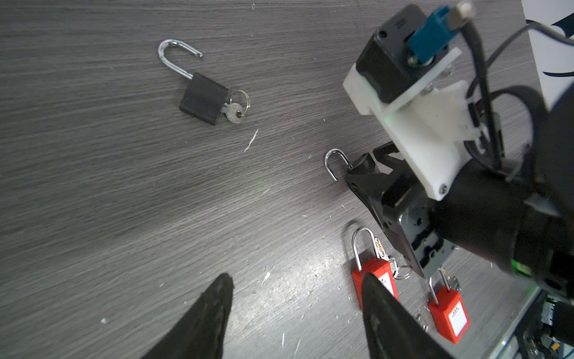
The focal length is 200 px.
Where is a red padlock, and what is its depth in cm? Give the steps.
Pixel: (447, 308)
Edge pixels: (431, 312), (462, 300)
Size in pixels = sqrt((462 - 431)^2 + (312 - 300)^2) = 33 px
Physical size: about 4.2 cm
Depth = focal length * physical size / size in pixels = 200 * 4.2 / 33 = 25.5 cm
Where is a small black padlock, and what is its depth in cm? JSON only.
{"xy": [206, 94], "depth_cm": 16.2}
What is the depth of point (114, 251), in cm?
14.2
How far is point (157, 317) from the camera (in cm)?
14.9
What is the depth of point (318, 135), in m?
0.216
